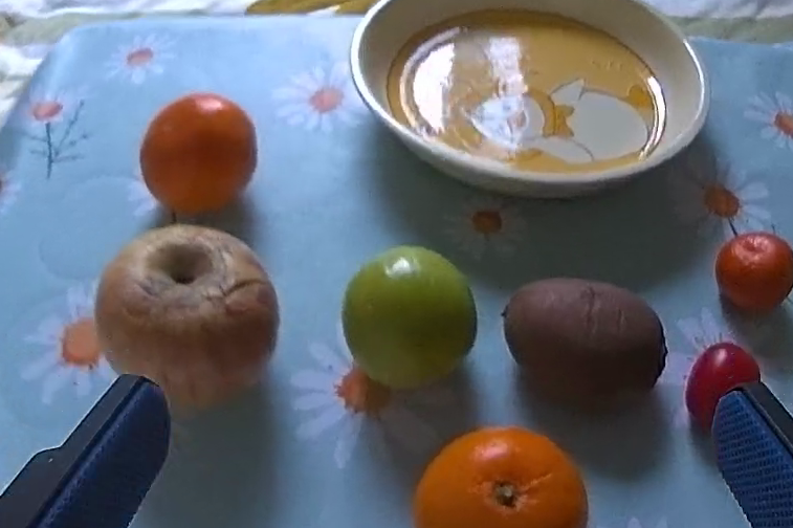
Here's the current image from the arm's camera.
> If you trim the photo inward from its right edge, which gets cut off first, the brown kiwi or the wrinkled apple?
the brown kiwi
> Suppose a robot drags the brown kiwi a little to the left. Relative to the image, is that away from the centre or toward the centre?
toward the centre
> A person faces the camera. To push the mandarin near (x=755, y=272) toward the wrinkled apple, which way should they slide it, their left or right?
right
